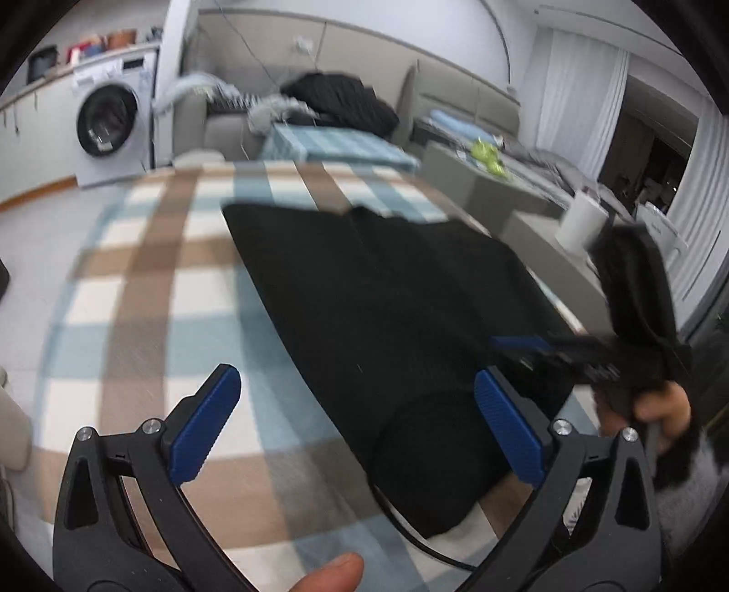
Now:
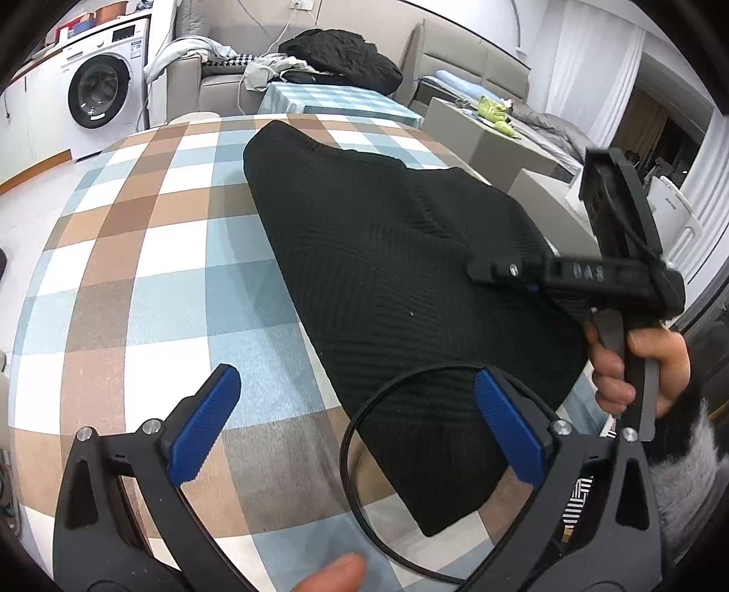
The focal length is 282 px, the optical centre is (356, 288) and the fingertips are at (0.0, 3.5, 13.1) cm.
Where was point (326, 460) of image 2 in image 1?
[327, 481]
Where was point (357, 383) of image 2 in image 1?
[354, 411]
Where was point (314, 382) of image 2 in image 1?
[314, 417]
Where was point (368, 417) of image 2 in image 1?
[366, 438]
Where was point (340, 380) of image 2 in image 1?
[336, 411]
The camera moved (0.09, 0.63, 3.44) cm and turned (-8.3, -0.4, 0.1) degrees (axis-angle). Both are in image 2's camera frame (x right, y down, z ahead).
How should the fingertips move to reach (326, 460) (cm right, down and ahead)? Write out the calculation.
Same point in image 1: (327, 481)
Lens distortion: too large to triangulate
Depth ≈ 15.0 cm
Right of the camera ≈ -1.9 cm
Down from the camera ≈ 10.7 cm
Offset = (right, down, depth) − fingertips = (-1.9, 10.7, 15.0) − (0.0, 3.5, 13.1) = (-1.9, 7.2, 1.9) cm
Between the fingers? no
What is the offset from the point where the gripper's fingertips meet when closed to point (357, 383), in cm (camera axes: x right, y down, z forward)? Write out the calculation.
Same point in image 1: (354, 411)
Lens distortion: too large to triangulate
Depth ≈ 16.5 cm
Right of the camera ≈ 0.1 cm
Down from the camera ≈ 5.8 cm
Offset = (right, down, depth) − fingertips = (0.1, 5.8, 16.5) − (0.0, 3.5, 13.1) = (0.1, 2.3, 3.4) cm
Between the fingers? no
